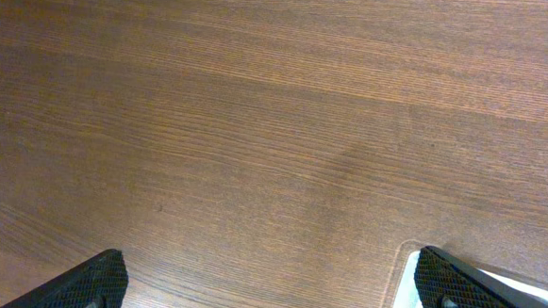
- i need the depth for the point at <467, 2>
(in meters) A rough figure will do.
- Maybe 0.34 m.
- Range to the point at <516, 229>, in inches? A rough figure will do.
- Looks like 12 in.
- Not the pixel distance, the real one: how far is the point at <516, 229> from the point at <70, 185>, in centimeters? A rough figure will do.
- It's about 52 cm.
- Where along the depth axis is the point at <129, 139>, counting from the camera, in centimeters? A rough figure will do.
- Somewhere near 39 cm.
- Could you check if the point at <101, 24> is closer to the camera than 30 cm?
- no
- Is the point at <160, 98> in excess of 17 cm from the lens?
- yes
